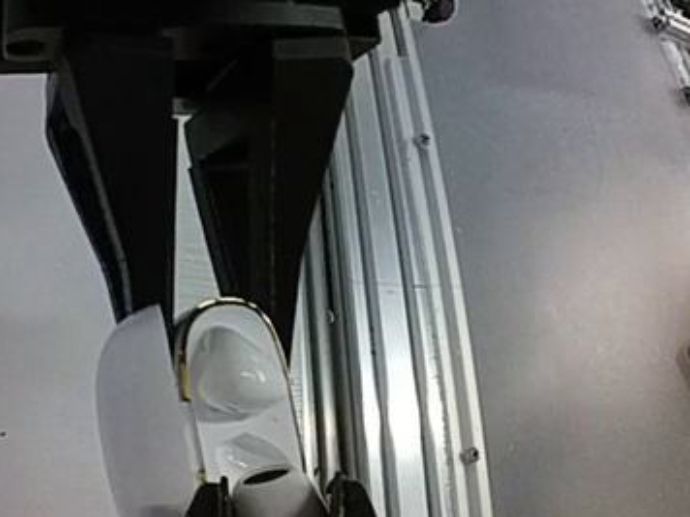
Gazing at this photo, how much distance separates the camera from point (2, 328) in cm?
34.3

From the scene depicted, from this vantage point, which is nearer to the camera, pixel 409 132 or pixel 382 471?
pixel 382 471

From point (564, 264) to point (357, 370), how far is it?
0.22 m

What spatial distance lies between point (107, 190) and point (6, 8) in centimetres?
3.9

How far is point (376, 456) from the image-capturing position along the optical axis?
16.00 inches

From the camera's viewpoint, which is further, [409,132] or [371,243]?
[409,132]

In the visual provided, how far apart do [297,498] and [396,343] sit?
0.36m

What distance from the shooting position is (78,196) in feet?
0.50

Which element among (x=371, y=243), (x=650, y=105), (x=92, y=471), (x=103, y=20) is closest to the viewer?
(x=103, y=20)

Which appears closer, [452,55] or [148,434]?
[148,434]

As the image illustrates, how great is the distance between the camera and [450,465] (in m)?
0.42

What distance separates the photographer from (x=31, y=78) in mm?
407

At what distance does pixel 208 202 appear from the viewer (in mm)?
167

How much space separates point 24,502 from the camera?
0.31 meters

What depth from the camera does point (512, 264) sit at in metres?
0.51

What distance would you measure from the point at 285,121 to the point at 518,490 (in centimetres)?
38.6

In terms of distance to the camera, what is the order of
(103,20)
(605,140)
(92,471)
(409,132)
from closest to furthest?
(103,20) → (92,471) → (409,132) → (605,140)

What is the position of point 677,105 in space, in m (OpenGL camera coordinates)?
(0.419, 0.178, -0.740)

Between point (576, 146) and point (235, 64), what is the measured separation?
1.760ft

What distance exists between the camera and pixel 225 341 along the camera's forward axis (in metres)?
0.13

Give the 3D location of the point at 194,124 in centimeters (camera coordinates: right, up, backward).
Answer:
(-3.9, 3.5, -16.7)

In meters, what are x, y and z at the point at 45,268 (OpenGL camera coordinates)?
(-0.178, -0.009, -0.367)

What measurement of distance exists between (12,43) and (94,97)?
0.02 metres
